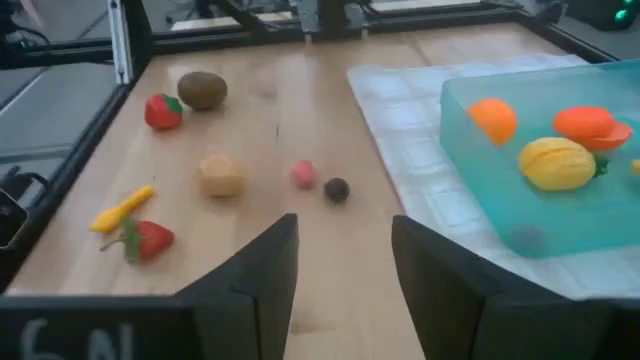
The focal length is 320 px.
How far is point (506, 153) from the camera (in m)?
0.346
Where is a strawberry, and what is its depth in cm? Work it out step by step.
Position in the image: (163, 108)
Opposite edges: (163, 94), (163, 129)
Size in pixels = 129 - 94 = 35 px
Real size ≈ 4.4 cm
Distance from the camera = focal length · real size / size in pixels = 320 · 4.4 / 35 = 40.2 cm
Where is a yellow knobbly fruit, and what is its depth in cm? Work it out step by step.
Position in the image: (556, 163)
Opposite edges: (557, 137), (557, 190)
Size in pixels = 190 - 137 = 53 px
Real size ≈ 4.9 cm
Distance from the camera = focal length · real size / size in pixels = 320 · 4.9 / 53 = 29.6 cm
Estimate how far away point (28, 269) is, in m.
0.287
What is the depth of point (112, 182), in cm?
35.6
